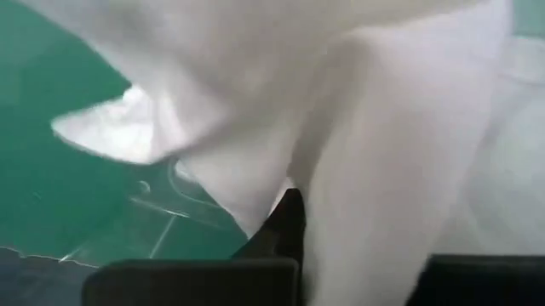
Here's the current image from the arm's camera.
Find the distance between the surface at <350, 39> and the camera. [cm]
12.5 cm
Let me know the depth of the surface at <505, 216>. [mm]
150 mm
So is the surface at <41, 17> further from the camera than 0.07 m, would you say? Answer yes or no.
yes
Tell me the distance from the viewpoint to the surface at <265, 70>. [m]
0.136 m
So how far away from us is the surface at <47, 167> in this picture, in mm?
173 mm
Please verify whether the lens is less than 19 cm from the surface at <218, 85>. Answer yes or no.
yes
